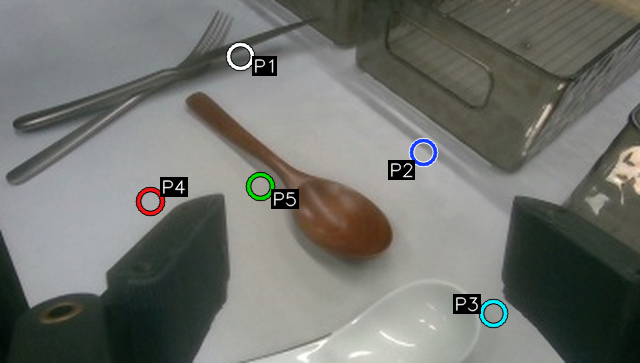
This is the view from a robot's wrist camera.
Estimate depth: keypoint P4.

24.9 cm

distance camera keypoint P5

25.4 cm

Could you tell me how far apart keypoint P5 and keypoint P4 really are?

6.7 cm

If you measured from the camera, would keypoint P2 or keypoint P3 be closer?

Keypoint P3

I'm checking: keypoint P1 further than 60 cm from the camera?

No

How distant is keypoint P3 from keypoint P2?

11.1 cm

